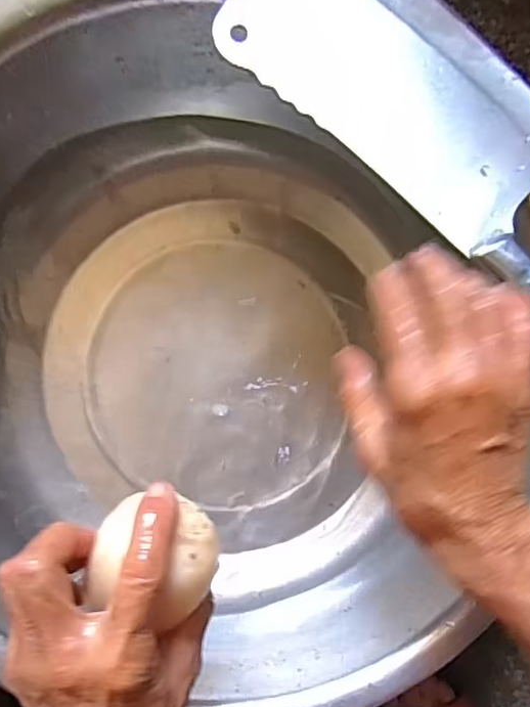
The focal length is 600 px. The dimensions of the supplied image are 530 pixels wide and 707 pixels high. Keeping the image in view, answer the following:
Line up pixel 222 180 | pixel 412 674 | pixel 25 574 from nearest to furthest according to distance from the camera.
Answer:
pixel 25 574 → pixel 412 674 → pixel 222 180

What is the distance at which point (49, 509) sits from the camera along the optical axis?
411 mm

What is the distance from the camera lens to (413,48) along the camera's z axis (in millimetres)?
375

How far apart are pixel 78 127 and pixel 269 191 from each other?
13.5 centimetres

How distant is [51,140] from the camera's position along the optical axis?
0.413 metres

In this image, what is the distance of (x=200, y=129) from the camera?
0.451m

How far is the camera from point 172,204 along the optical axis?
0.465m

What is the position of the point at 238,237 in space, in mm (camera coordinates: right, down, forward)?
(-18, -79, 468)

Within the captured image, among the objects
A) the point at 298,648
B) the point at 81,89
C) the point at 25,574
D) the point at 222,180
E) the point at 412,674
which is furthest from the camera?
the point at 222,180

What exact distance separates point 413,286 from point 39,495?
289mm

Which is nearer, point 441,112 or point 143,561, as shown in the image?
point 143,561

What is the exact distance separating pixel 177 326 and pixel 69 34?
179 mm

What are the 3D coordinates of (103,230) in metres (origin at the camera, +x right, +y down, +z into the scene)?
(-0.113, -0.080, 0.452)

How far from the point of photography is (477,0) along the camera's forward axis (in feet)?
1.733

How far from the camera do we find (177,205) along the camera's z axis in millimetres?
466

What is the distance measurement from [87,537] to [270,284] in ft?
0.809

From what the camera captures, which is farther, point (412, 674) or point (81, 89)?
point (81, 89)

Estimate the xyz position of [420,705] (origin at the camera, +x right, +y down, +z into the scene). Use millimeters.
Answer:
(116, 265, 402)

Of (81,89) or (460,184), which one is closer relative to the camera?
(460,184)

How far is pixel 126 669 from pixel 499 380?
21.1cm

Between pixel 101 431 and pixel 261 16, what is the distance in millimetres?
273

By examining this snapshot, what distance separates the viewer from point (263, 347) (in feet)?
1.485

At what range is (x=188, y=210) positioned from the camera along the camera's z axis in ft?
1.524
